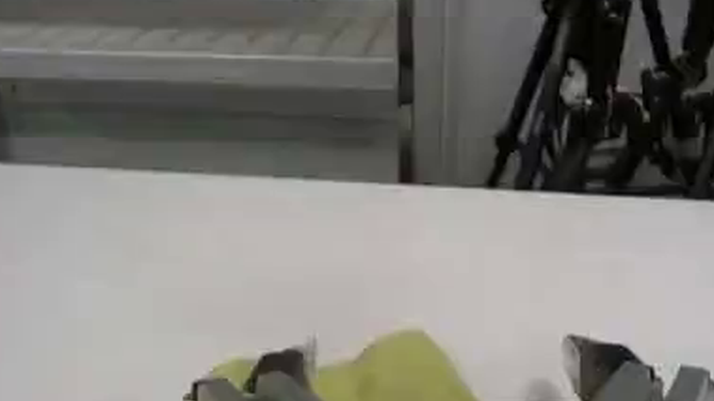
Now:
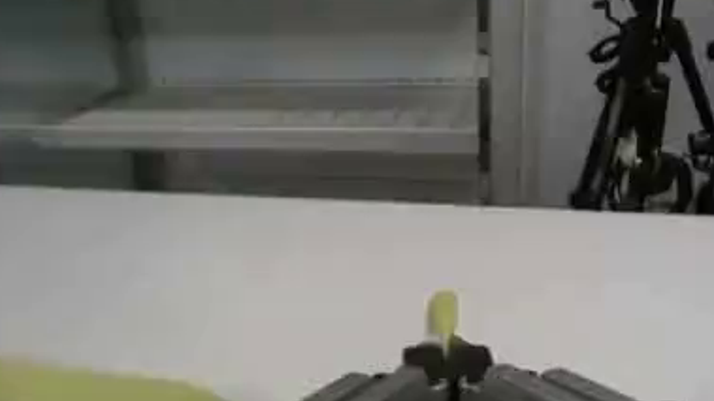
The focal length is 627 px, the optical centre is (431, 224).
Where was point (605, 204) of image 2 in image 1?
[544, 157]
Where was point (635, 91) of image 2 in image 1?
[589, 15]
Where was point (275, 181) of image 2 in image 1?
[146, 116]
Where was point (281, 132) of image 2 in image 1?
[141, 57]
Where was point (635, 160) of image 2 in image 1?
[585, 102]
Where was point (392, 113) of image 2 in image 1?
[288, 35]
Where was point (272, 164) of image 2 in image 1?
[140, 95]
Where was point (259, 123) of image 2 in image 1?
[111, 43]
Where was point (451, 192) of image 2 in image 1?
[361, 132]
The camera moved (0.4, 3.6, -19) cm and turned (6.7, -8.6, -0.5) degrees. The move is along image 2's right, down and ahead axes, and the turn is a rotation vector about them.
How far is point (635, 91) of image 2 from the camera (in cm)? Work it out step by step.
Same point in image 1: (589, 15)
Lens distortion: small
Corrected for the turn = (589, 15) rotated by (-6.7, 8.6, 0.5) degrees = (689, 87)
Shift in x = 689 − 635 = 54 px
Pixels from centre = 689 − 431 = 258 px
Depth = (focal length × move right − pixels from centre × move ahead) ÷ shift = (627 × 0.4 − 258 × (-19)) ÷ 54 = (250.8 − (-4902)) ÷ 54 = 5152.8 ÷ 54 = 95.4 cm
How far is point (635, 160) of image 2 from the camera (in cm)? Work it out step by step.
Same point in image 1: (585, 102)
Lens distortion: small
Corrected for the turn = (585, 102) rotated by (-6.7, 8.6, 0.5) degrees = (687, 175)
Shift in x = 687 − 635 = 52 px
Pixels from centre = 687 − 431 = 256 px
Depth = (focal length × move right − pixels from centre × move ahead) ÷ shift = (627 × 0.4 − 256 × (-19)) ÷ 52 = (250.8 − (-4864)) ÷ 52 = 5114.8 ÷ 52 = 98.4 cm
